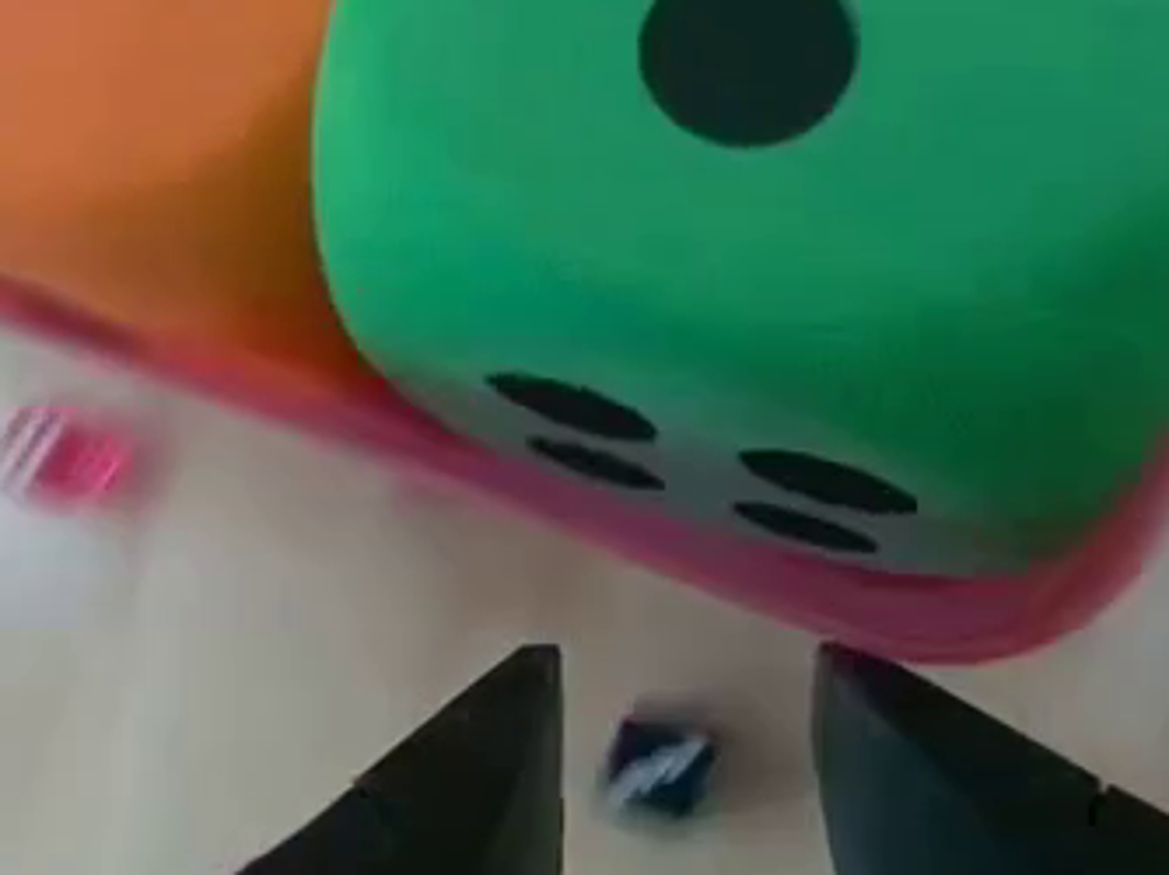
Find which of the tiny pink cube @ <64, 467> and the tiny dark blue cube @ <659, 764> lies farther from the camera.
It's the tiny pink cube.
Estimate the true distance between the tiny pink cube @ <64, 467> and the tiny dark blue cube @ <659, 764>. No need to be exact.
About 5 in, straight-line.
